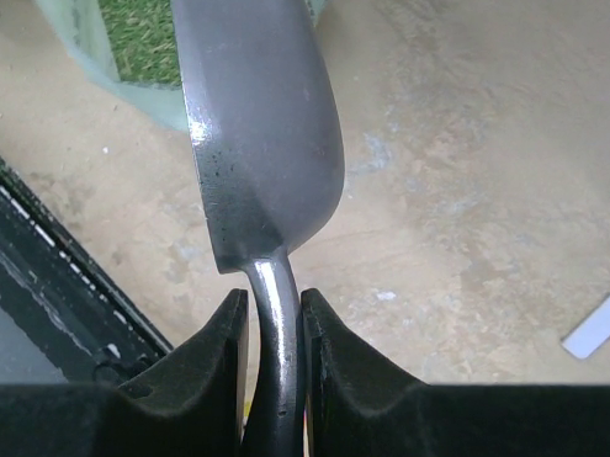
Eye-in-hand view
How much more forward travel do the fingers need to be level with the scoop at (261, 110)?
0.014 m
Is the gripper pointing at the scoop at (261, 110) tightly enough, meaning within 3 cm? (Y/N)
N
